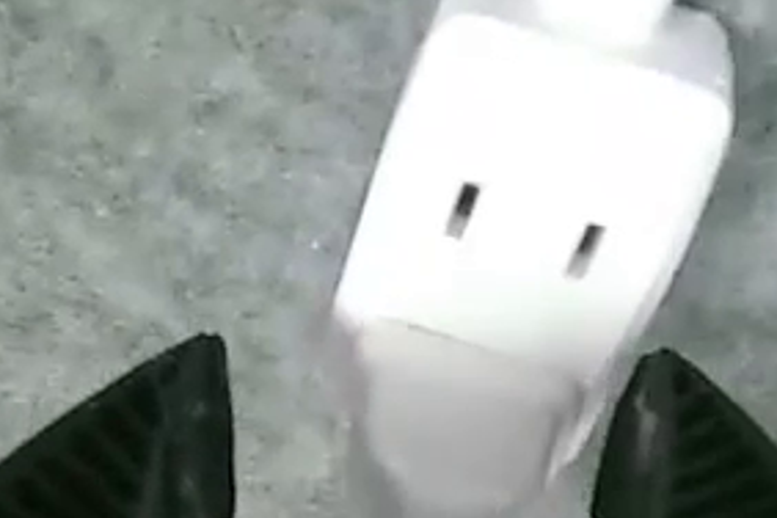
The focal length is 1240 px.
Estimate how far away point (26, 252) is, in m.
0.160
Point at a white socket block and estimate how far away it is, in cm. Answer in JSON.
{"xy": [546, 183], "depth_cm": 11.1}
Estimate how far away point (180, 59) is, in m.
0.137
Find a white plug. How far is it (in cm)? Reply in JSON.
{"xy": [436, 472], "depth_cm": 11.5}
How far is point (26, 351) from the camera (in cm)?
17.0
